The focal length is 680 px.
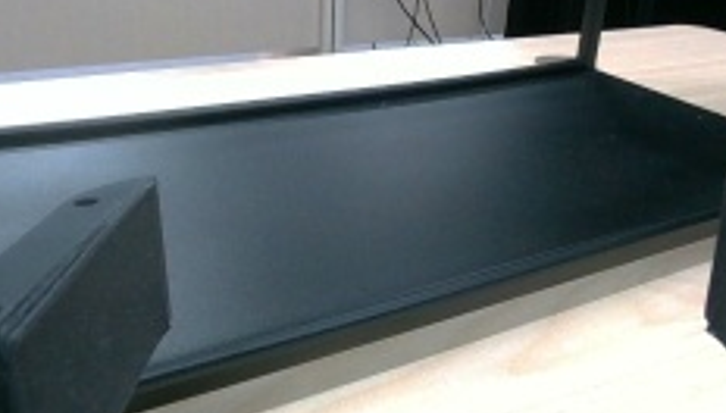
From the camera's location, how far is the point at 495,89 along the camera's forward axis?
1.303 feet

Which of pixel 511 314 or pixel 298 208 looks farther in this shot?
pixel 298 208

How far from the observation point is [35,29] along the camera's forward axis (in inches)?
52.85

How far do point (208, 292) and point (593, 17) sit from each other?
1.029ft

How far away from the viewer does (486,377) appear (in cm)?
20.1

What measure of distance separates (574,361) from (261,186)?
13.6 cm

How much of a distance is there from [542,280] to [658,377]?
4.8cm

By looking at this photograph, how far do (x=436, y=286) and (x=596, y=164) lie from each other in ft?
0.447

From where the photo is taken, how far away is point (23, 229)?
0.238m

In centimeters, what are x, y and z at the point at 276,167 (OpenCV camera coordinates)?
(-3.6, -1.7, 29.0)

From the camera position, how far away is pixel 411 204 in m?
0.265

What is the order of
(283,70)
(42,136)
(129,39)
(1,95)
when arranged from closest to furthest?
(42,136)
(1,95)
(283,70)
(129,39)

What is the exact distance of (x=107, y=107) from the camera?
37.3cm

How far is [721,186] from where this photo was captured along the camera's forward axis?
0.296m

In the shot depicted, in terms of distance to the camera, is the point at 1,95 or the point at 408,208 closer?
the point at 408,208

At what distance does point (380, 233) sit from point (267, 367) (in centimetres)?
7.2

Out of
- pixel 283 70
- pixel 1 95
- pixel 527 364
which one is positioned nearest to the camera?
pixel 527 364

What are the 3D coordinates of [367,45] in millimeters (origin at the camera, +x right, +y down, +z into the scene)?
(13, -417, 1727)

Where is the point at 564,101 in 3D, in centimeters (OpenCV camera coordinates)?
(11.6, -6.0, 38.3)

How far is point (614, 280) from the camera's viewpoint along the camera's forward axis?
249 millimetres

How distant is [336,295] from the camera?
21.2 cm

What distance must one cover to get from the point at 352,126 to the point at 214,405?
177mm
